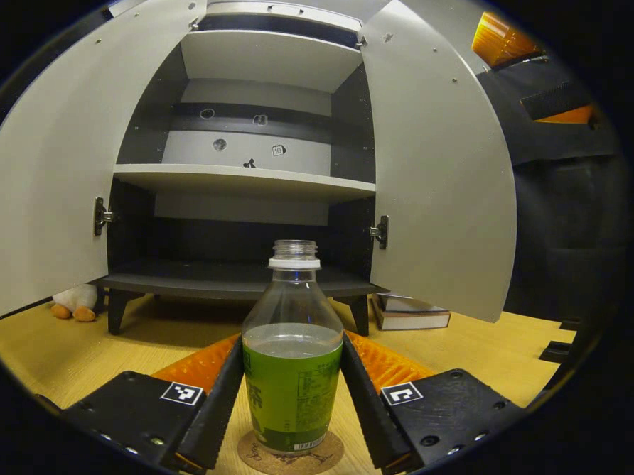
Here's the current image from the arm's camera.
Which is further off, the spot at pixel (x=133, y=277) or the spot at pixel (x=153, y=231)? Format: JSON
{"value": "spot at pixel (x=153, y=231)"}
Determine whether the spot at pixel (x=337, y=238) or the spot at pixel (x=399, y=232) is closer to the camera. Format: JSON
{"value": "spot at pixel (x=399, y=232)"}
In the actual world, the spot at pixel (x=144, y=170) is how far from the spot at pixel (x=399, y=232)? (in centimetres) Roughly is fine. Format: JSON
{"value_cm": 41}
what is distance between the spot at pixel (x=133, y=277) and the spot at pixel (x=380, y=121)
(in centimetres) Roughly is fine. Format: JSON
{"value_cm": 55}
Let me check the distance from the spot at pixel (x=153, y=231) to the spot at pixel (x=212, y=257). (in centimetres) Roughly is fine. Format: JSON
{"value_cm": 18}
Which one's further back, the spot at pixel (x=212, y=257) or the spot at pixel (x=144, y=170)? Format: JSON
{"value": "spot at pixel (x=212, y=257)"}
